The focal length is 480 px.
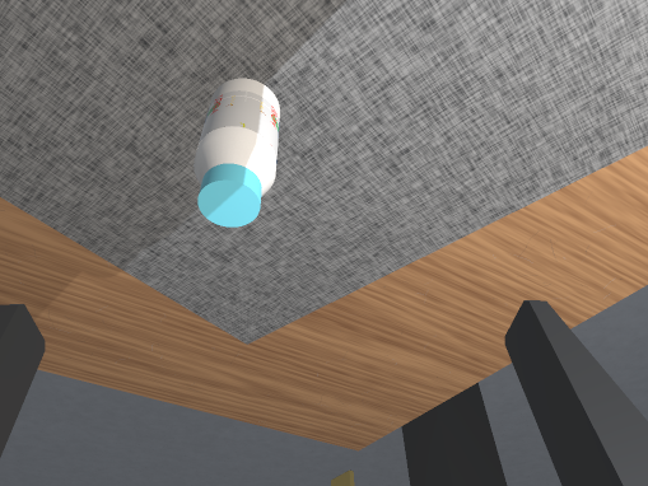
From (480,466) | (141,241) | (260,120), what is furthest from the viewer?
(480,466)

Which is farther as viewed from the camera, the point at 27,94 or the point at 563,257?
the point at 563,257

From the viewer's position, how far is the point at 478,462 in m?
1.91

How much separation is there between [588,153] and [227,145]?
0.784 ft

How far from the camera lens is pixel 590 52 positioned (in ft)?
0.89

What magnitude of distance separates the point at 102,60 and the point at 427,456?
6.488ft

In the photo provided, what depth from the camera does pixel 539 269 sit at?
0.40 meters

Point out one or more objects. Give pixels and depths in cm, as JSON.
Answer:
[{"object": "bottle", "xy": [237, 152], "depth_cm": 22.9}]

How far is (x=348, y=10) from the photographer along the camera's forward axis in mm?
249

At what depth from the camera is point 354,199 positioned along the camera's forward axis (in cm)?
34.2

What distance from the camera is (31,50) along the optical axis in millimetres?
257

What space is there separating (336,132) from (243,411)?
405 millimetres

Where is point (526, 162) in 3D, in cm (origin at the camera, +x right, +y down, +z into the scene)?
(13.5, -5.4, 32.4)

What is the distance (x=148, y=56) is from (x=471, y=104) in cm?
19.2

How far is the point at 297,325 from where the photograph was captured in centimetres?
45.3

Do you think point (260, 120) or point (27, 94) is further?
point (27, 94)

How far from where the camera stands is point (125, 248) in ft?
1.22

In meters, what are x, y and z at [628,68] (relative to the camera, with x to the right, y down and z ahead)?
(0.173, -0.100, 0.278)
